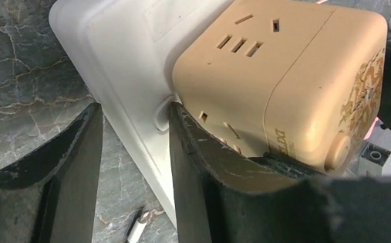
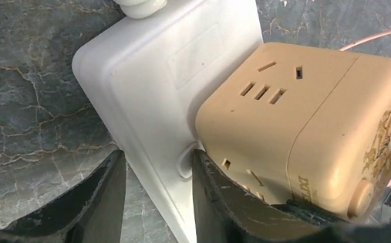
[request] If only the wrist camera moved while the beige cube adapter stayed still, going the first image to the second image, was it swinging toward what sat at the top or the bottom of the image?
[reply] the top
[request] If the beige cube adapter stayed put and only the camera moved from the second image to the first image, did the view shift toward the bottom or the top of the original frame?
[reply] the bottom
